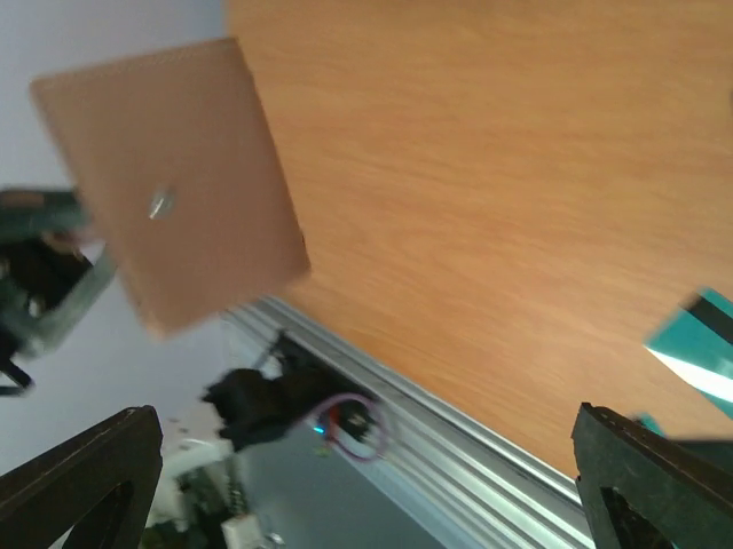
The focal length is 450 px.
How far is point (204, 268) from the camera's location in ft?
0.61

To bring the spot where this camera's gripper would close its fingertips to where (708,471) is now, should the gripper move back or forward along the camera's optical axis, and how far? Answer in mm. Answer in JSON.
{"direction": "back", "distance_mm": 29}

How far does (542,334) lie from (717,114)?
17.7 cm

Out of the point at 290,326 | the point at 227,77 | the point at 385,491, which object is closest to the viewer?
the point at 227,77

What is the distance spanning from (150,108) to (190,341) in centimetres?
71.2

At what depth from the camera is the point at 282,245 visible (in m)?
0.20

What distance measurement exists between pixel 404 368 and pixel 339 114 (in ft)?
0.91

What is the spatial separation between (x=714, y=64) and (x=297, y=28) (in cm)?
40.3

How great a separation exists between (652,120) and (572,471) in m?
0.26

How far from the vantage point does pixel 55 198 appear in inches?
7.75

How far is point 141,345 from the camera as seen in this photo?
29.68 inches

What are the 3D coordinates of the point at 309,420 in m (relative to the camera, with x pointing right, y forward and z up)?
(-0.078, 0.654, -0.217)

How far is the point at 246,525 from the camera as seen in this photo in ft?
2.92

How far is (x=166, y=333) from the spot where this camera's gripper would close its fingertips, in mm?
118

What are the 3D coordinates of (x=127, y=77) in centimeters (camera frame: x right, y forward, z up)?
(-8.4, 16.0, 7.0)

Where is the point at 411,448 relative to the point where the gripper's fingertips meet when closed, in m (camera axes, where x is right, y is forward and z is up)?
(0.052, 0.395, -0.160)

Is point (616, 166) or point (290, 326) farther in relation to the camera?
point (290, 326)

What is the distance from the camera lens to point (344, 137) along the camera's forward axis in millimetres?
477

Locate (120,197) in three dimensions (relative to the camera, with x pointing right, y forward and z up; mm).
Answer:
(-91, 168, 28)

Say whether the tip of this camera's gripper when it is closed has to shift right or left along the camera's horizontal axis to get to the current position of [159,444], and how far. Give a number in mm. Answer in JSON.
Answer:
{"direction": "left", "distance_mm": 44}

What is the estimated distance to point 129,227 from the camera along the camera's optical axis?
0.558 ft

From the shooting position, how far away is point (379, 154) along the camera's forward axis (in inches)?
17.34

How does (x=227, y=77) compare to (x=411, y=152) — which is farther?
(x=411, y=152)

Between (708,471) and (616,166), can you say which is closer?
(708,471)

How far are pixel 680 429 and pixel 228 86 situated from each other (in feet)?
1.07

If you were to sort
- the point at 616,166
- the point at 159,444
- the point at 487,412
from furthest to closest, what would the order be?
the point at 487,412 > the point at 616,166 > the point at 159,444

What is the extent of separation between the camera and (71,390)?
27.68 inches
